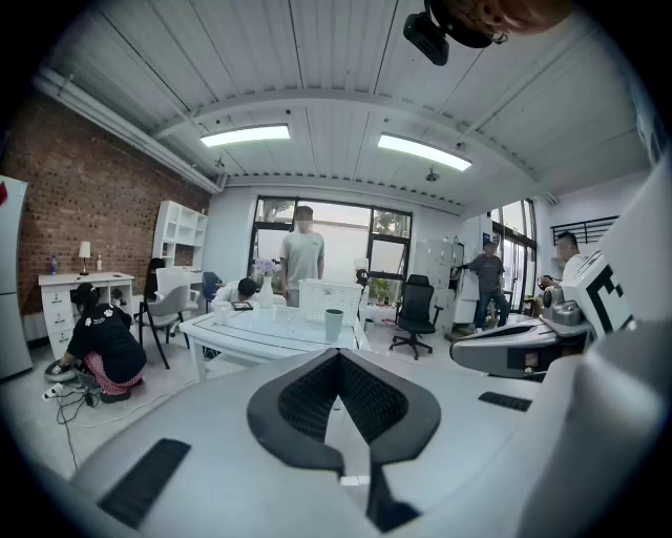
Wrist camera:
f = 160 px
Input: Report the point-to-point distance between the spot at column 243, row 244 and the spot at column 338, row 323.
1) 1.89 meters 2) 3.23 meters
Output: 2) 3.23 meters
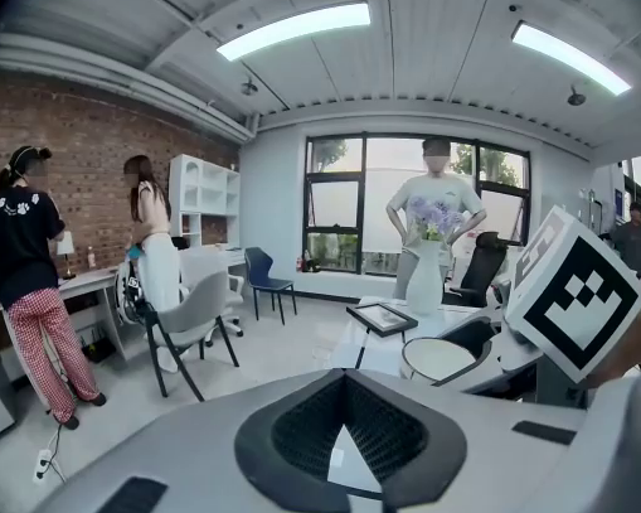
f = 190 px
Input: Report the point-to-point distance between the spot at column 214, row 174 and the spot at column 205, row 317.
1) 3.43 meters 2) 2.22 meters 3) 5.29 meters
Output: 2) 2.22 meters
